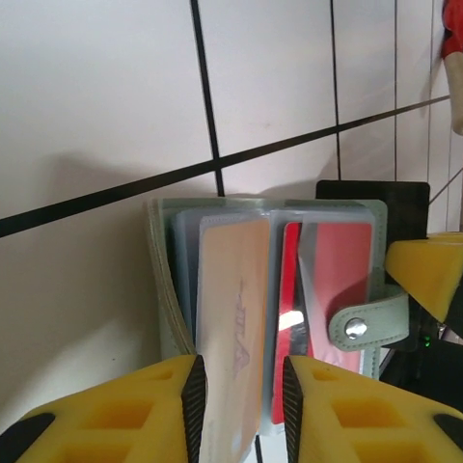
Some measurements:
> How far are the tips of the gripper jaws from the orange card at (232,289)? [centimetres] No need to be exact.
3 cm
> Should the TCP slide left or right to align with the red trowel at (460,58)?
Right
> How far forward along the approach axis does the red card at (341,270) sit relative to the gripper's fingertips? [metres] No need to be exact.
0.08 m
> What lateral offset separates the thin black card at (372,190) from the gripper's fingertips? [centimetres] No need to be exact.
6 cm to the right
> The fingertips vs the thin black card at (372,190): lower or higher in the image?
Lower
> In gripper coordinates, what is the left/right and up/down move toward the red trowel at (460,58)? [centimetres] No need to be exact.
20 cm to the right, 6 cm up
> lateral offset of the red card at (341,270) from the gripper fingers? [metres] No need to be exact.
0.04 m to the right
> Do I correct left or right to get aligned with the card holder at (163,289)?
Left
